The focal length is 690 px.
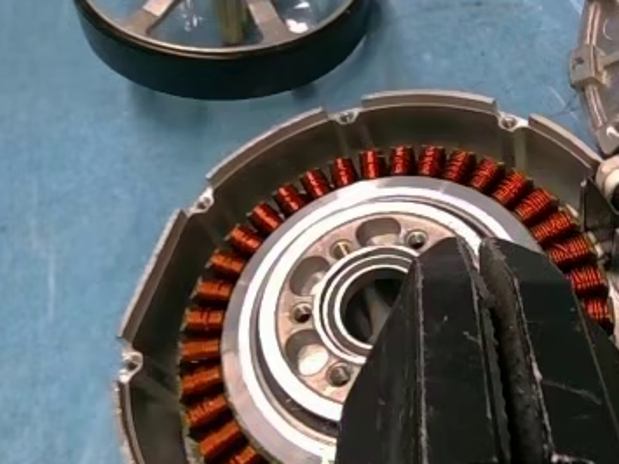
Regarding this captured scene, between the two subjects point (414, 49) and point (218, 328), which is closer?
point (218, 328)

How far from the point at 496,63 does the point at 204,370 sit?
0.368ft

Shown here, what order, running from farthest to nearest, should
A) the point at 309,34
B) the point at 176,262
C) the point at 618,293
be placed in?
the point at 309,34
the point at 176,262
the point at 618,293

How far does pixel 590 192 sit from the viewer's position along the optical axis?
12.2 cm

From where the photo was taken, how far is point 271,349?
4.83 inches

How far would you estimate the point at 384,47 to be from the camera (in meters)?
0.20

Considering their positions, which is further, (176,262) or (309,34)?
(309,34)

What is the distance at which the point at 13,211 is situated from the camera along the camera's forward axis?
199 mm

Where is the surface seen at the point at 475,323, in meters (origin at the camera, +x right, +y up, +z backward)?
(0.017, -0.010, -0.071)

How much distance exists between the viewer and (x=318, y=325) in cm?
12.3

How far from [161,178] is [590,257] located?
11.6 cm

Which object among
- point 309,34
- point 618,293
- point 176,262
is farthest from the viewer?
point 309,34

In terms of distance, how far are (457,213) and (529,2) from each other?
0.09 metres

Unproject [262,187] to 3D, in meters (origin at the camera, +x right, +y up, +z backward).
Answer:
(-0.010, 0.009, -0.147)

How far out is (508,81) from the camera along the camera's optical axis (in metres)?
0.18

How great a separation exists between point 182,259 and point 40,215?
7.4 centimetres

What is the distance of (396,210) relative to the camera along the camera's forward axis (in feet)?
0.44

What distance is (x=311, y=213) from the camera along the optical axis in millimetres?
139

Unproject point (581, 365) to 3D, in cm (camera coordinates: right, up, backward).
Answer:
(2.6, -1.3, -6.5)

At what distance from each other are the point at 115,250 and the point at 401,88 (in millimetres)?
86

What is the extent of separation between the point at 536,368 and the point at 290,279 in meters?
0.07

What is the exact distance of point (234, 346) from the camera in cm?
12.9
